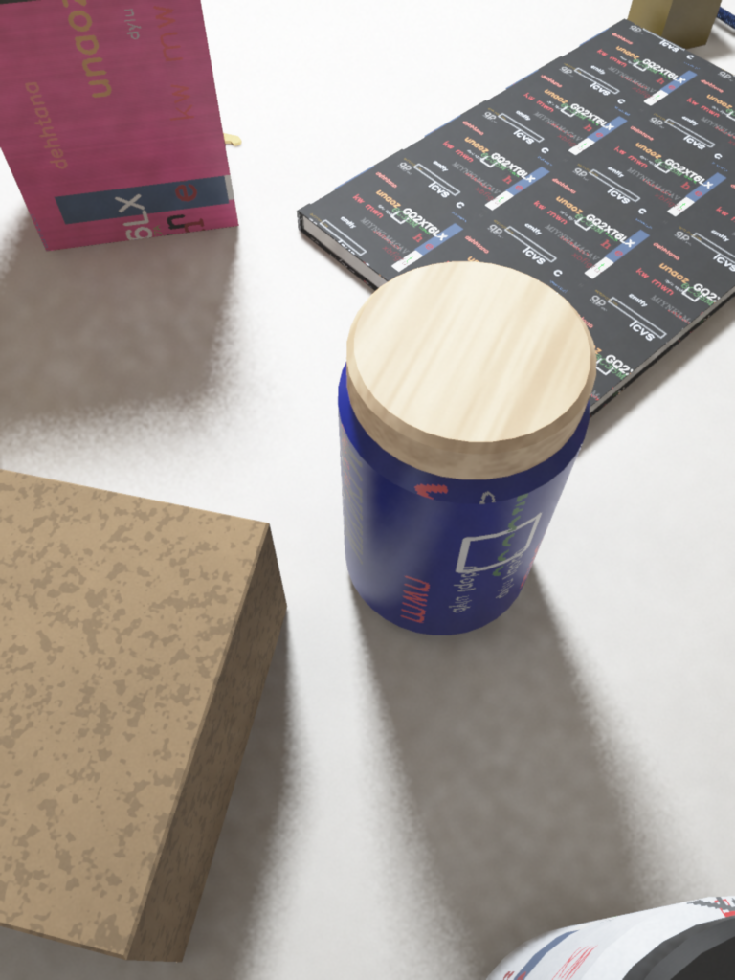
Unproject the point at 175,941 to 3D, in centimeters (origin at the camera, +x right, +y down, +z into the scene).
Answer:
(-5.2, 12.1, 21.4)

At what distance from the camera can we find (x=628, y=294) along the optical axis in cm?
34.5

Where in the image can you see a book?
[568, 195]

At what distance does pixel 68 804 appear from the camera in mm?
189

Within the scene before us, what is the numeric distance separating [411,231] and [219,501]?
0.516ft

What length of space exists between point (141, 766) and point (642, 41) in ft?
1.501

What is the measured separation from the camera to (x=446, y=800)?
0.250m

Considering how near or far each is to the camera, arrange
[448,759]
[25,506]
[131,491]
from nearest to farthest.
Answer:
1. [25,506]
2. [448,759]
3. [131,491]

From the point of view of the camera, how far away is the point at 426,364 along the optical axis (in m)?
0.191

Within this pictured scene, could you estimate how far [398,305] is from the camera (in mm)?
201

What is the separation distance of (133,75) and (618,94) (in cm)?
25.4

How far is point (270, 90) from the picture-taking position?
0.442 meters

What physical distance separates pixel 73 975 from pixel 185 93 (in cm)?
31.5

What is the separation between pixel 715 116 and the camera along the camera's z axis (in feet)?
1.348

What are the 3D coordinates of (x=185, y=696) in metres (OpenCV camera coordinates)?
(-0.046, 0.053, 0.202)

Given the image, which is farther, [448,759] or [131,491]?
[131,491]

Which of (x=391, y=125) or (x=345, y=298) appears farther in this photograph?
(x=391, y=125)

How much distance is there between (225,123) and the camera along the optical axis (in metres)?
0.426
